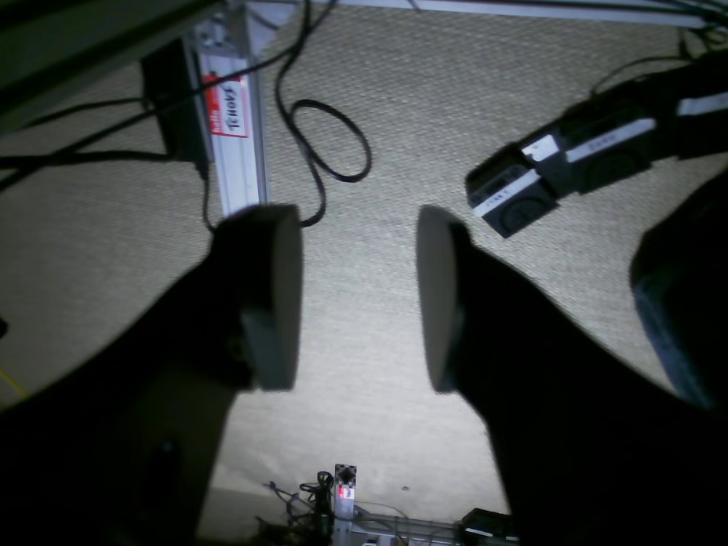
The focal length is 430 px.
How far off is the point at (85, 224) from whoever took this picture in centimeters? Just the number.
79.3

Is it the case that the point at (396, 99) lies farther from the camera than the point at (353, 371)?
No

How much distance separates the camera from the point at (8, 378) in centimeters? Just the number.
117.3

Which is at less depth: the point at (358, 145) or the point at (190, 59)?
point at (190, 59)

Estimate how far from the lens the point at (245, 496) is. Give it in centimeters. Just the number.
153.5

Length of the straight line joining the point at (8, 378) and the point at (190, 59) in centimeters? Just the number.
118.4

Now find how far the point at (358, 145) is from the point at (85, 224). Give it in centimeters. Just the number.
54.2

